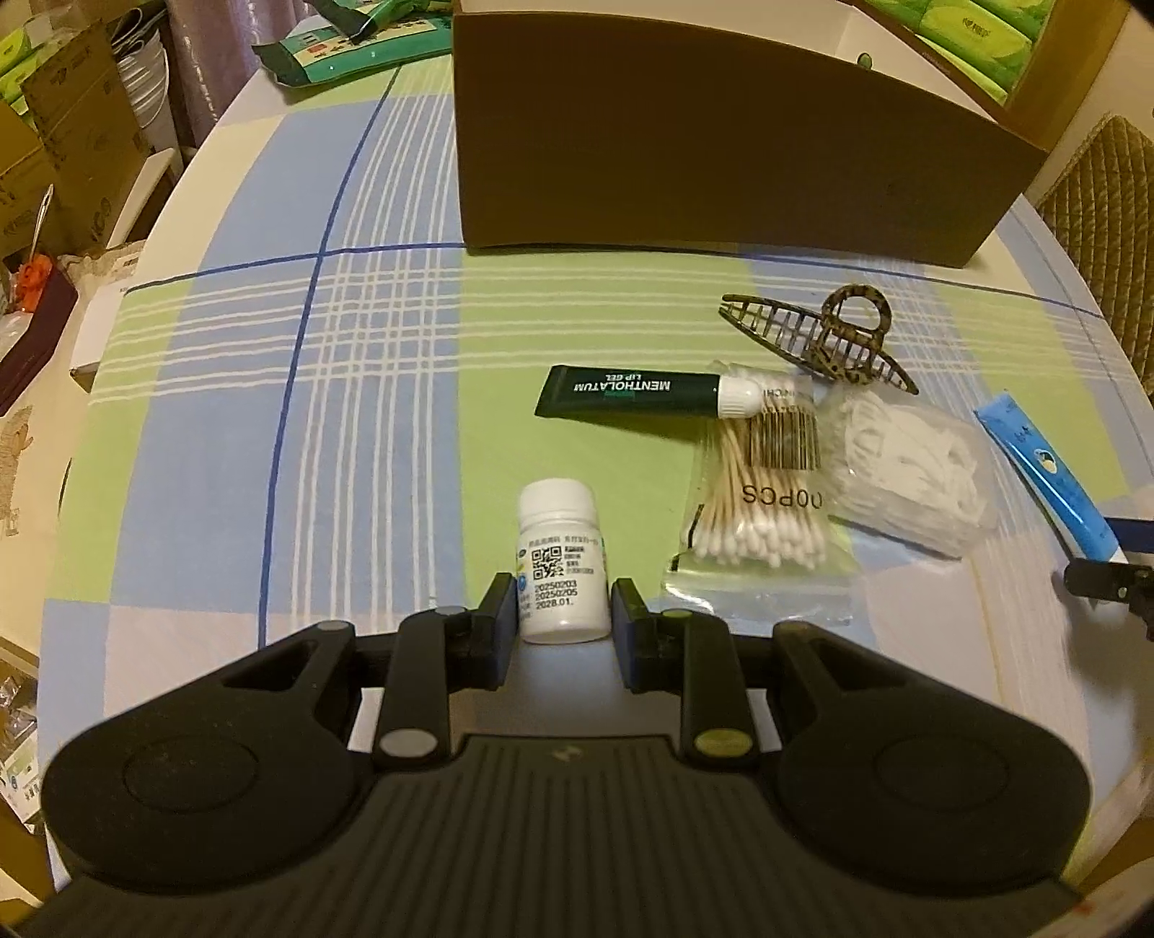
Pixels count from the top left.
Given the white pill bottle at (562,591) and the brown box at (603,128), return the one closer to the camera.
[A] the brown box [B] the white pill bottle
[B]
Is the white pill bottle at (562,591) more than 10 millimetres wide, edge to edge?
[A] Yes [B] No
[A]
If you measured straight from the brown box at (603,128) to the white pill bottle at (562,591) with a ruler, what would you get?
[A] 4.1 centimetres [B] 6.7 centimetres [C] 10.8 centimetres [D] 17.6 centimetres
[D]
